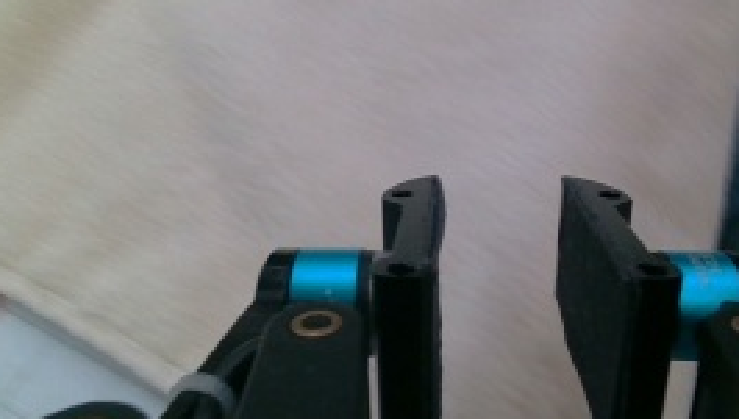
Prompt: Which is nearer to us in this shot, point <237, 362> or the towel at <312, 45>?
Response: point <237, 362>

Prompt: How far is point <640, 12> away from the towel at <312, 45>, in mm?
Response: 125 millimeters

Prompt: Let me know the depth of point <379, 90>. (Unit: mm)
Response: 212 millimeters

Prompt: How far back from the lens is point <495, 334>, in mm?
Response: 161 millimeters

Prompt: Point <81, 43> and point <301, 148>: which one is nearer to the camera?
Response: point <301, 148>

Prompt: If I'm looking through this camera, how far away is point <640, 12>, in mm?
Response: 219 millimeters

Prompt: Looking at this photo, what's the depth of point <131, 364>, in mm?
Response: 170 millimeters

